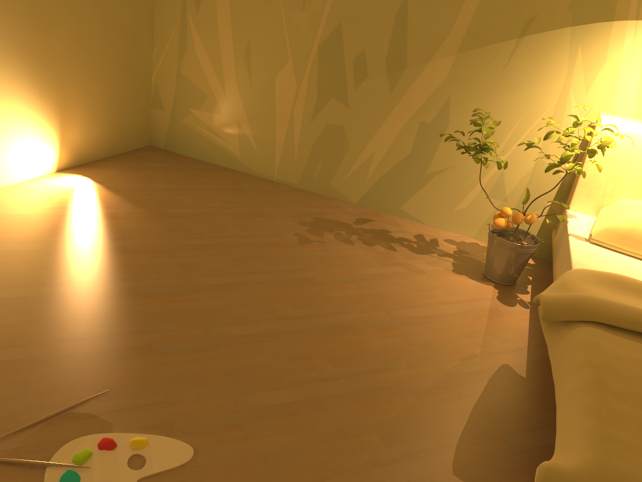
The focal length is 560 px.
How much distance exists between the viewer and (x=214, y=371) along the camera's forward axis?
189 cm

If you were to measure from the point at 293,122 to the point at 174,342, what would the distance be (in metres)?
2.00

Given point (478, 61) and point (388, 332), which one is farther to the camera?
point (478, 61)

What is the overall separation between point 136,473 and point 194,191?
2.15 meters

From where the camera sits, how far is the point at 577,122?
107 inches

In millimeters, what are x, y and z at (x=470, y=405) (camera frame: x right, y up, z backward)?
(526, -577, -1957)

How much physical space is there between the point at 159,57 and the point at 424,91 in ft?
6.04

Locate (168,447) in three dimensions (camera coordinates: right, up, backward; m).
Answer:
(-0.43, -0.58, -1.56)

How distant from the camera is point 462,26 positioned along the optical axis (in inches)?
121

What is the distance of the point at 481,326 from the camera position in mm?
2474

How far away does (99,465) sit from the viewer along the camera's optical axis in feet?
4.81

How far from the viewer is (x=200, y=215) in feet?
10.1

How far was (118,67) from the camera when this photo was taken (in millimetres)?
3543

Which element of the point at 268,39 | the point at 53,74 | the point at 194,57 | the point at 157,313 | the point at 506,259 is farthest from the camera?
the point at 194,57

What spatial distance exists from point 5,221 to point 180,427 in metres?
1.60

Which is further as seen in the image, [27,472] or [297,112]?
[297,112]

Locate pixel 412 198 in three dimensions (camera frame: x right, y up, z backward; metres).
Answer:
(0.57, 0.27, -3.50)

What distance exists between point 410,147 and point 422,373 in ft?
5.58

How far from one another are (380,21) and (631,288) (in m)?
2.03

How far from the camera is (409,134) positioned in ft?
11.1

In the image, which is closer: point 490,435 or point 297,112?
point 490,435

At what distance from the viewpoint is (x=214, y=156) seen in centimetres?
391

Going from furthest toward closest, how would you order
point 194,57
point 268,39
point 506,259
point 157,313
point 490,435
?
point 194,57 > point 268,39 > point 506,259 > point 157,313 > point 490,435
